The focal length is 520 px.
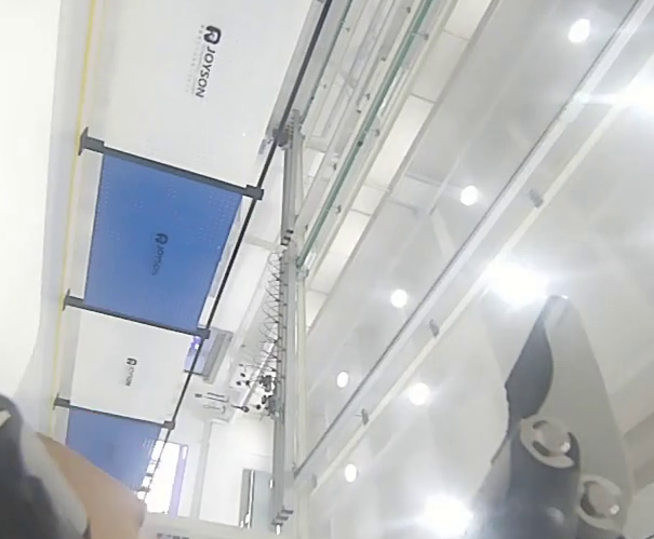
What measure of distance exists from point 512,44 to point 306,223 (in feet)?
9.501

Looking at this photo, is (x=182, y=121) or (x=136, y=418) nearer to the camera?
(x=182, y=121)

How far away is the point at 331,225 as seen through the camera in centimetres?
633.2

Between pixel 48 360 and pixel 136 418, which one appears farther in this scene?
pixel 136 418

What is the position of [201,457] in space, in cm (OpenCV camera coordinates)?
(-170.1, 256.5, 688.3)

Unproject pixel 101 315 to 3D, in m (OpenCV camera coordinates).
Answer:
(-1.796, 0.369, 3.966)

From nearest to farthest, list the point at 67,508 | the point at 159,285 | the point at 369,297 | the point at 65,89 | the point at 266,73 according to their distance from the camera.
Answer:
the point at 67,508 < the point at 65,89 < the point at 266,73 < the point at 159,285 < the point at 369,297

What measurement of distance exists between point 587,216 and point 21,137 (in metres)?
5.056

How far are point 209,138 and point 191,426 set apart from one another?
5.077m

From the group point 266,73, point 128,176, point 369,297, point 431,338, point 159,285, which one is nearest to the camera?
point 266,73

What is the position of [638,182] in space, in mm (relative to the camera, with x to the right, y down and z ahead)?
(2552, -718, 4458)

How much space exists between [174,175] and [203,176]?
192 millimetres

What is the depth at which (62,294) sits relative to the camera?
374.7 cm

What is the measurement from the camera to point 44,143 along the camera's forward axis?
44.9 cm

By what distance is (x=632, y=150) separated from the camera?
4409 mm

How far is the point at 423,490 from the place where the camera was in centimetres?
616.2

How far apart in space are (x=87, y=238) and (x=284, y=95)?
1.739m

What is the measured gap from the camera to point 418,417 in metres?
6.308

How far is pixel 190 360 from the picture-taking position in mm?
4346

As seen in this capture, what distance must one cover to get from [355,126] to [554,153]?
6.892 ft

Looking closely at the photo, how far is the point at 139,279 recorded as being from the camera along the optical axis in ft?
12.389

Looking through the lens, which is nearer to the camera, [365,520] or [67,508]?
[67,508]

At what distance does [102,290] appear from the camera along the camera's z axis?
3823 millimetres
